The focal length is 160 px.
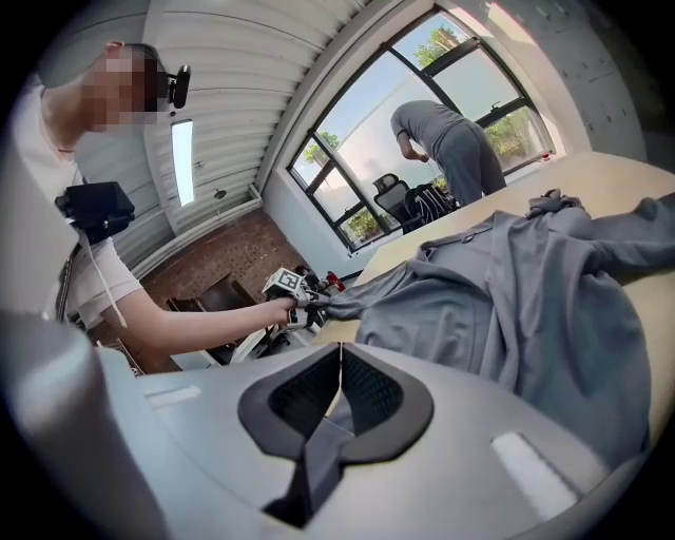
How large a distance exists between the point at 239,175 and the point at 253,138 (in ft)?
2.566

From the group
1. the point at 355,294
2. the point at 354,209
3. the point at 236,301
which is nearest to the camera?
the point at 355,294

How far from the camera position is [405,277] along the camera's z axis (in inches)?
14.65

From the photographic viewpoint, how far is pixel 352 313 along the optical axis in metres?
0.412

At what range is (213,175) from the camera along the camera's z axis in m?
1.814

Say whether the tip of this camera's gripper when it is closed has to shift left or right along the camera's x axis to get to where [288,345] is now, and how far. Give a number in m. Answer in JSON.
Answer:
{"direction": "left", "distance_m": 0.889}

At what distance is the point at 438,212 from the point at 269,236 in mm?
3182

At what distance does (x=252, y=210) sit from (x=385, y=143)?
291.2cm

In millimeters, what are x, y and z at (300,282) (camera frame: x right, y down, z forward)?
(-117, 42, 423)

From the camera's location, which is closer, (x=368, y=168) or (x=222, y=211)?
(x=368, y=168)

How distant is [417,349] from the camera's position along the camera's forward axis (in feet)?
0.637

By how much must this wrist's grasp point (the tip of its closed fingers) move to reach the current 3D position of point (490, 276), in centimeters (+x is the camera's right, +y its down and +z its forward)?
(23.0, -3.7, 8.3)

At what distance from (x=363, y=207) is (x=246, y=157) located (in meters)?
2.103

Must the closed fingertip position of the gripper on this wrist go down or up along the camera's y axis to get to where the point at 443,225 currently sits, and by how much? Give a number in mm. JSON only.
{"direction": "up", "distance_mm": 204}

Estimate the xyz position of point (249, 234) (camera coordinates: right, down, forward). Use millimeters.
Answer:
(-1947, -665, 3002)

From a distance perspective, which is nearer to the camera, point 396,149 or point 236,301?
point 236,301

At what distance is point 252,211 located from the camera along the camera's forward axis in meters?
3.148

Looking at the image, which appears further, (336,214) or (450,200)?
(336,214)

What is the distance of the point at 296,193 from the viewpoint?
8.924 feet

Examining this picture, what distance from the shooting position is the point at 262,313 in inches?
13.57

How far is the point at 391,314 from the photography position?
30.2 cm

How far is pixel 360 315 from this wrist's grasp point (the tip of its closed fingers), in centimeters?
29.7

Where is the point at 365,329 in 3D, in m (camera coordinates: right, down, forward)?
(0.044, 0.125, 0.302)

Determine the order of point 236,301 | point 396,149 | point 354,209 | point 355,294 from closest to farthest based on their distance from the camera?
1. point 355,294
2. point 236,301
3. point 396,149
4. point 354,209

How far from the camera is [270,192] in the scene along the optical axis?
2.944 meters

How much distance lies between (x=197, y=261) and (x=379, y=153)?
3.434m

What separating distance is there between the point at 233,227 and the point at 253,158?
1.399 metres
